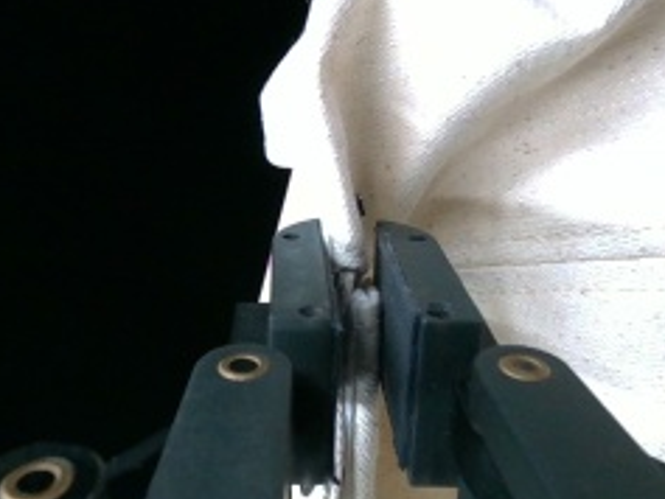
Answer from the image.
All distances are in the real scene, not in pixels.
[INFO] Euclidean the spot at column 141, row 194–the spot at column 242, row 217: 0.24 meters
[INFO] true distance the spot at column 203, row 178 to the spot at column 37, row 360: 0.50 meters
[INFO] the cloth located at column 655, row 178 range from camera: 0.17 meters
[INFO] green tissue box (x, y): no green tissue box in view
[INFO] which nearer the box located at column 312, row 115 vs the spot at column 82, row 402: box not visible
